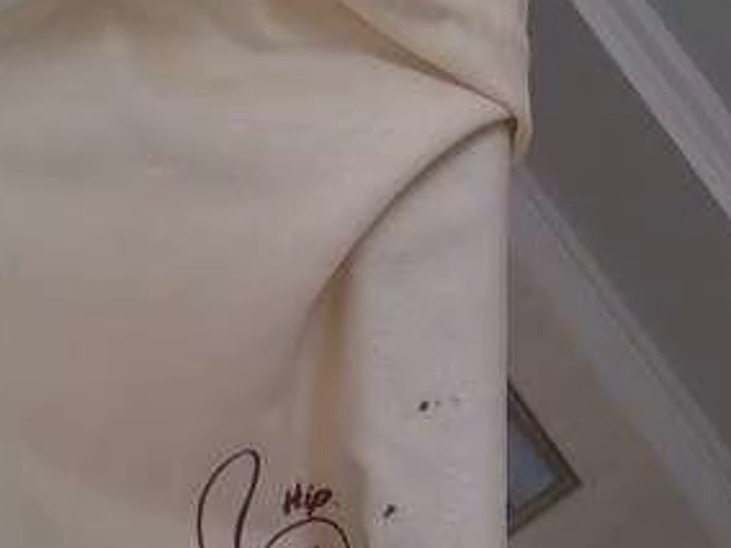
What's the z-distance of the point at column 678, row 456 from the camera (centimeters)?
339.1 cm.

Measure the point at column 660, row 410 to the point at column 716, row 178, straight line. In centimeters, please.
106.9 cm.

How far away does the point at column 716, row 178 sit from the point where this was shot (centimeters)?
264.4 cm.

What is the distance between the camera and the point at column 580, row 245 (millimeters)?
3539 mm.

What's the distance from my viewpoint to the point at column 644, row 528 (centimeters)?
330.6 cm.

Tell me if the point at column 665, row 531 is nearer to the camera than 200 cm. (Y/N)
N.

